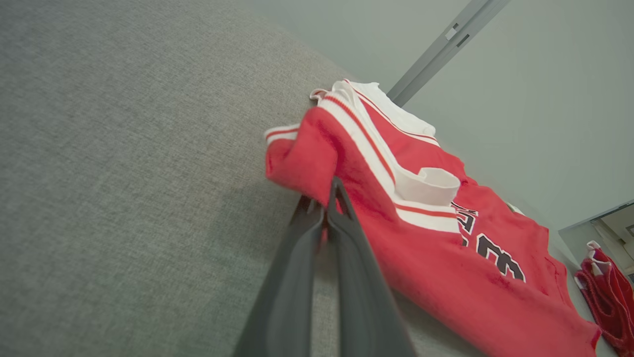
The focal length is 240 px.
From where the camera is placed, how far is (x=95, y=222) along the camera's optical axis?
0.327 feet

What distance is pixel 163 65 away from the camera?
16.4 cm

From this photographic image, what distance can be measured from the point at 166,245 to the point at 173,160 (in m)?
0.046

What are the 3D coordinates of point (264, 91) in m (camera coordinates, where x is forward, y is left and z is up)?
(0.205, 0.044, 0.067)

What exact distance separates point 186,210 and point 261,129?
0.081 m

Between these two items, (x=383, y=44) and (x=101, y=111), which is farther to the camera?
(x=383, y=44)

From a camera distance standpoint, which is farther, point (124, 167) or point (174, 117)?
point (174, 117)

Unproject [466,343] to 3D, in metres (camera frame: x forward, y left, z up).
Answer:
(0.169, -0.109, -0.127)

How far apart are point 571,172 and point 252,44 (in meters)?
1.149

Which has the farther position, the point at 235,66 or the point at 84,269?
the point at 235,66

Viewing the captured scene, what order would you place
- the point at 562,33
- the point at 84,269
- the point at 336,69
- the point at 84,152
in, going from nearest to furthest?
1. the point at 84,269
2. the point at 84,152
3. the point at 336,69
4. the point at 562,33

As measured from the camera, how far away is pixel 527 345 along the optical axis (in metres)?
0.176

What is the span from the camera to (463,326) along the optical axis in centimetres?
15.4

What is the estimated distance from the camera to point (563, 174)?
833 millimetres

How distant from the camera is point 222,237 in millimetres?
123

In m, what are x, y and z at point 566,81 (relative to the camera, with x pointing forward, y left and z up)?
(0.624, -0.686, 0.245)

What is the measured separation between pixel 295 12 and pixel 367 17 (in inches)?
7.00

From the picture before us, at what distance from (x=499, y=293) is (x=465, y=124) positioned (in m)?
0.685

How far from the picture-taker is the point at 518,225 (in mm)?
334

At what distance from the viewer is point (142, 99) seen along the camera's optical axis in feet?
0.463

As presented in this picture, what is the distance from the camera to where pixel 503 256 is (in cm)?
25.1

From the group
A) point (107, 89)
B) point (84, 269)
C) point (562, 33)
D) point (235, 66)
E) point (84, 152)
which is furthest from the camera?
point (562, 33)

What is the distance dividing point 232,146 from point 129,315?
0.327 ft
